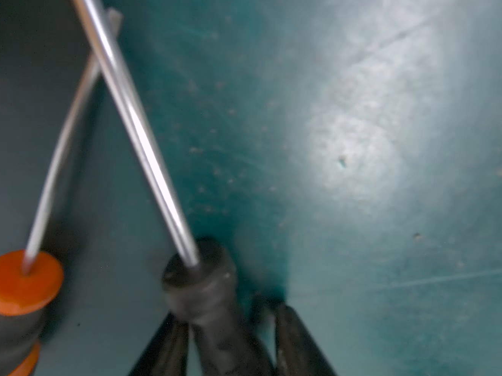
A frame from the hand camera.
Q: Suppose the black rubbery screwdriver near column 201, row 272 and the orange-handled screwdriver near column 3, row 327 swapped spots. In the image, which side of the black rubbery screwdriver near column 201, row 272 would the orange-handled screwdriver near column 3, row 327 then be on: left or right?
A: right
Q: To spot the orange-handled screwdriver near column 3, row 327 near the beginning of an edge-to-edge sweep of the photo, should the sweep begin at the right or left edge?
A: left
